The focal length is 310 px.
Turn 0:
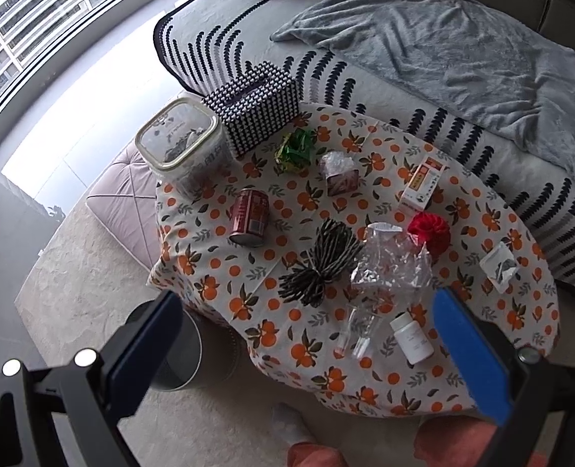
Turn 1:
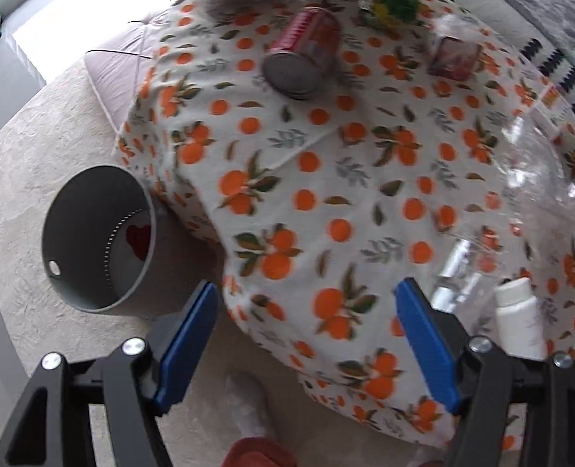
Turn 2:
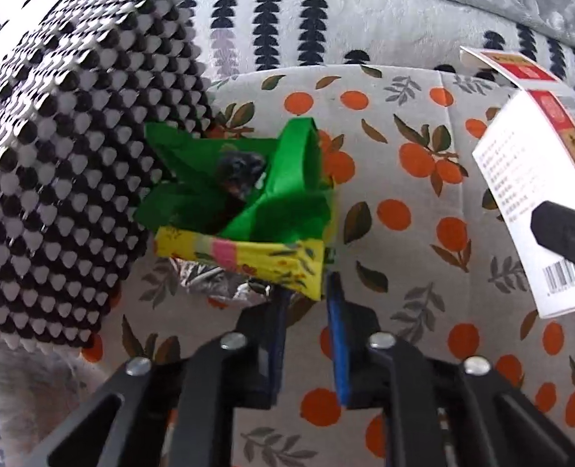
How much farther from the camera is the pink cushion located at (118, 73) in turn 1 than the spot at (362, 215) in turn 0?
98 millimetres

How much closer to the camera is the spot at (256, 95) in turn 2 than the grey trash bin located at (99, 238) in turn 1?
352 millimetres

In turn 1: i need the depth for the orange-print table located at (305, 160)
283 millimetres

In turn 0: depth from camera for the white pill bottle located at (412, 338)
437 millimetres

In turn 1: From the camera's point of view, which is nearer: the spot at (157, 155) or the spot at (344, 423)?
the spot at (157, 155)

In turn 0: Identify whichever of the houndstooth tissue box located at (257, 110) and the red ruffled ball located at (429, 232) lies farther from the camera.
the houndstooth tissue box

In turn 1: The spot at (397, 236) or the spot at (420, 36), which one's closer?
the spot at (397, 236)

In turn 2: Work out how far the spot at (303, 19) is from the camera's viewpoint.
248 millimetres

